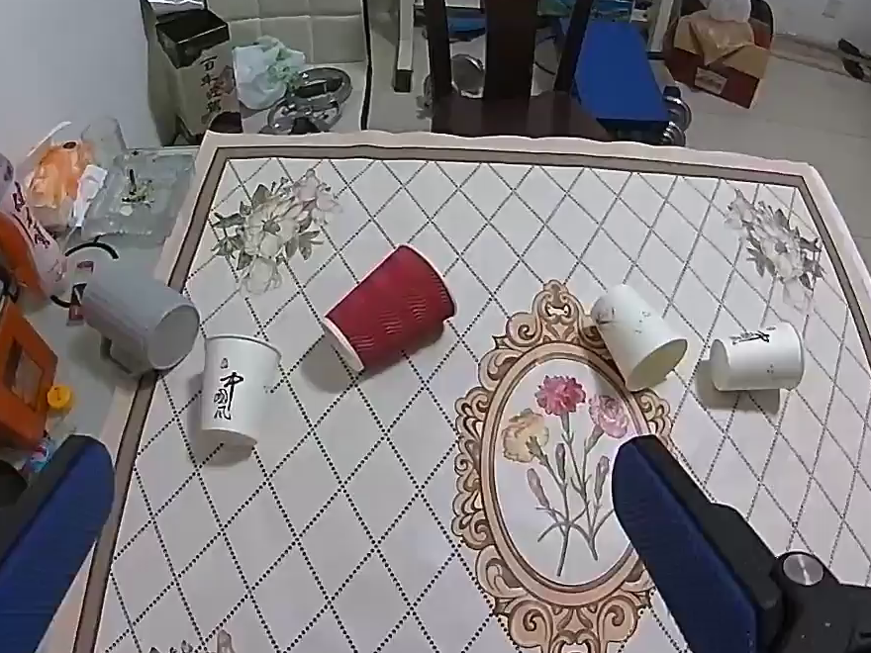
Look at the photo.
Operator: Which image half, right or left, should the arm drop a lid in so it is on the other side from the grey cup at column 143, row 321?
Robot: right
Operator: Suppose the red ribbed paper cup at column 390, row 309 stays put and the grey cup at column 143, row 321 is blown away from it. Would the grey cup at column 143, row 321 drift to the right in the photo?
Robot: no
